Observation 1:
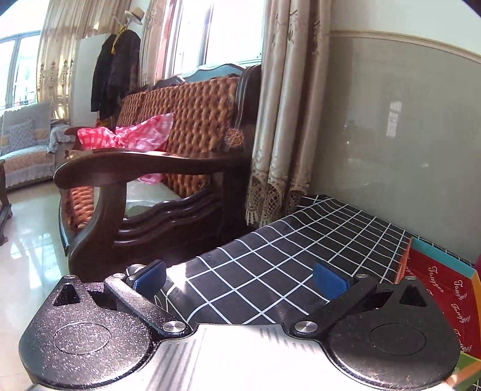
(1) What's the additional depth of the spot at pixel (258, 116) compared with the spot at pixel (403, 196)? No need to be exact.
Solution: The gap is 14 centimeters.
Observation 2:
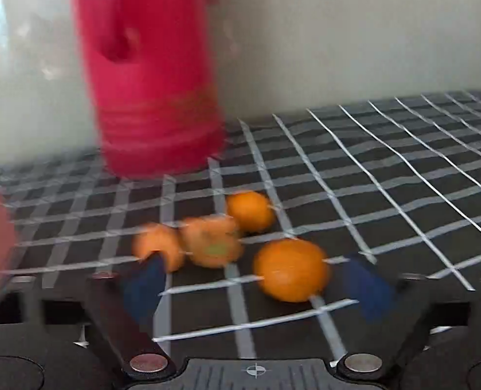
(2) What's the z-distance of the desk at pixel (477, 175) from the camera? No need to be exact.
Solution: Around 30 centimeters.
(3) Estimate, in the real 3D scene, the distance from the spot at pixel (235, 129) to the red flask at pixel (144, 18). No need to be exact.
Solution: 20 centimeters
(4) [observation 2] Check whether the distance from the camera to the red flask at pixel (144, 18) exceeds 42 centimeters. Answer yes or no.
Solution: No
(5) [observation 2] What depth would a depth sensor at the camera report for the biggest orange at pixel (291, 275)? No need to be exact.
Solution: The biggest orange at pixel (291, 275) sits about 19 centimeters away.
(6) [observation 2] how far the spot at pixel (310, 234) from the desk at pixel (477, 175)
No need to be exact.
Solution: 19 centimeters
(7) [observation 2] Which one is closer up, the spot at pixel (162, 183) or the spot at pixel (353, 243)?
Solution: The nearer one is the spot at pixel (353, 243).
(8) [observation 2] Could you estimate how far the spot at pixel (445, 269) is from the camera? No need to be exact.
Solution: About 21 centimeters.
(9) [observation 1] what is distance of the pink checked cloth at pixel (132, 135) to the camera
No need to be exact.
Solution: Its depth is about 97 centimeters.
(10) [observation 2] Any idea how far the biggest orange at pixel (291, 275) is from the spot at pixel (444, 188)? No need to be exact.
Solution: 19 centimeters
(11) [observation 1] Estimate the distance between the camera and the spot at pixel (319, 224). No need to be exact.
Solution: 45 centimeters.
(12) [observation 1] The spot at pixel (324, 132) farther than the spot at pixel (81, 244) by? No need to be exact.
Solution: Close to 18 centimeters.
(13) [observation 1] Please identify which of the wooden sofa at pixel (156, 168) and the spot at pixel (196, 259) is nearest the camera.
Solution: The spot at pixel (196, 259), by the look of it.
